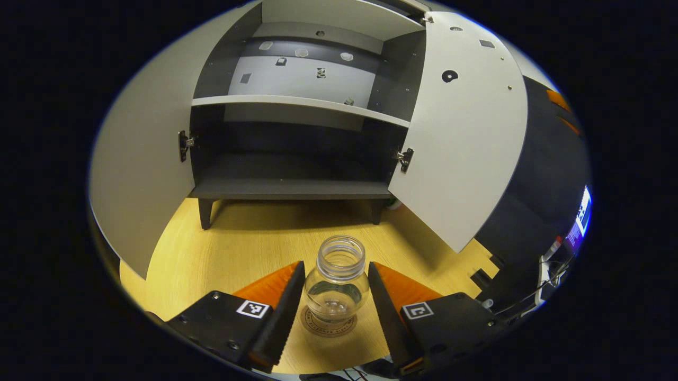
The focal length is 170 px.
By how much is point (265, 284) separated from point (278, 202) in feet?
1.207

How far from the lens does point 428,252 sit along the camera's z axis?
37.7cm

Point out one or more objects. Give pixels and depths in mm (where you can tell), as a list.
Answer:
- round coaster [328,323]
- light wooden desk [238,248]: 280 mm
- cabinet [296,188]: 316 mm
- bottle [337,280]: 115 mm

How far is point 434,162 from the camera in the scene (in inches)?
10.74

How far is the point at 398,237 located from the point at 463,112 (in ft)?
1.203

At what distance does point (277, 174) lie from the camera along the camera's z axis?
0.348 m

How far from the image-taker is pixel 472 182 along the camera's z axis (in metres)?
0.203

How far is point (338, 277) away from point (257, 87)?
1.898ft

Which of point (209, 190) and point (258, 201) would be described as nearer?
point (209, 190)

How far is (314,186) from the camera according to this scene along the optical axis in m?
0.336

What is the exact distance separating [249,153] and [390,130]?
39.9 cm

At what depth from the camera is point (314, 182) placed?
34.9 cm

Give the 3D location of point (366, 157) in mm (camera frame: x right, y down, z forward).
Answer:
(85, -123, 501)

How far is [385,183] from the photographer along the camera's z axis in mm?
418

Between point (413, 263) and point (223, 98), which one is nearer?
point (223, 98)

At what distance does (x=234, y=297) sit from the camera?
2.61 inches

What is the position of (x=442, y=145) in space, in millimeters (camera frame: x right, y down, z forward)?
(188, -98, 252)

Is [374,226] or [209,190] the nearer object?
[209,190]
